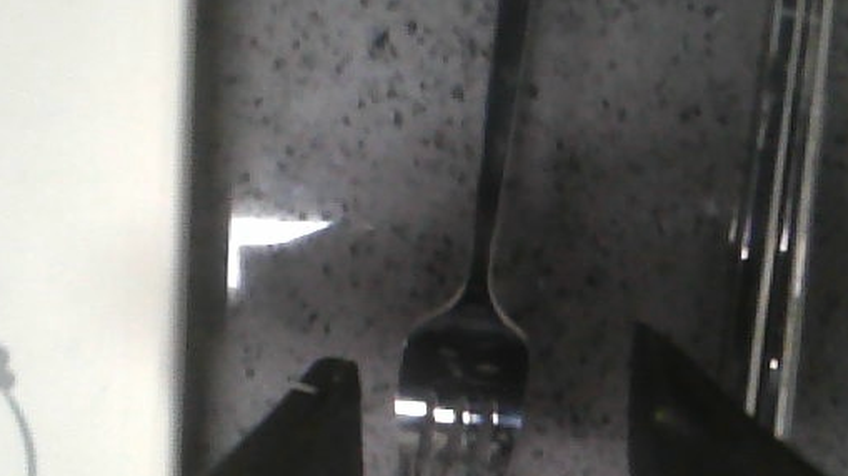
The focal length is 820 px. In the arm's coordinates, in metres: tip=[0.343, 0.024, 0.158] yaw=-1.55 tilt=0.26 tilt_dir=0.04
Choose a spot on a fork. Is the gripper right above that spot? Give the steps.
Fork: pixel (462, 380)
Where the gripper would land: (503, 332)
Offset right in the image ≈ -0.008 m
Offset up in the image ≈ -0.009 m
Image right, in the arm's axes = (cos(yaw), sin(yaw)) = (cos(-1.55), sin(-1.55)) = (0.021, -1.000)
Image up, in the arm's axes = (-sin(yaw), cos(yaw)) = (1.000, 0.021)
Move = offset right × image right + offset up × image up = -0.008 × (0.021, -1.000) + (-0.009) × (1.000, 0.021) = (-0.009, 0.008) m
Target = tip + move = (0.343, 0.024) + (-0.009, 0.008) = (0.334, 0.032) m
Length of the move = √((-0.009)² + 0.008²) = 0.012 m
Lined up (within 0.02 m)? 0.012 < 0.02, so yes
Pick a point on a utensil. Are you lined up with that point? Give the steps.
Utensil: pixel (773, 227)
Where the gripper would land: (503, 332)
Offset right in the image ≈ 0.052 m
Offset up in the image ≈ 0.019 m
Image right, in the arm's axes = (cos(yaw), sin(yaw)) = (cos(-1.55), sin(-1.55)) = (0.021, -1.000)
Image up, in the arm's axes = (-sin(yaw), cos(yaw)) = (1.000, 0.021)
Move = offset right × image right + offset up × image up = 0.052 × (0.021, -1.000) + 0.019 × (1.000, 0.021) = (0.020, -0.052) m
Target = tip + move = (0.343, 0.024) + (0.020, -0.052) = (0.363, -0.028) m
Length of the move = √(0.020² + (-0.052)²) = 0.056 m
Lined up (within 0.02 m)? 0.056 ≥ 0.02, so no
